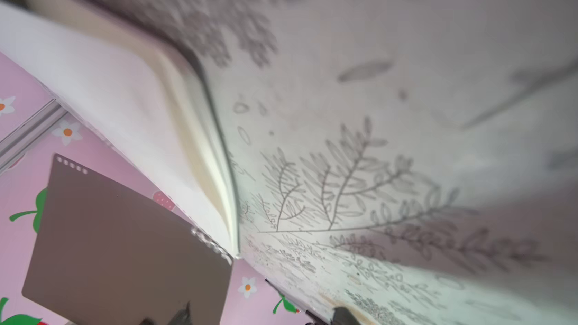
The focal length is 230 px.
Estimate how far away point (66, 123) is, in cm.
59.2
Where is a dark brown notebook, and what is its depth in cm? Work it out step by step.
Location: (120, 263)
Edges: (40, 223), (220, 317)
Apparent size = √((220 - 40)² + (317 - 223)²) = 203 px
Actual size ≈ 23.3 cm
Depth = focal length · actual size / apparent size = 230 · 23.3 / 203 = 26.4 cm
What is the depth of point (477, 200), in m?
0.04
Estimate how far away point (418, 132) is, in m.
0.04
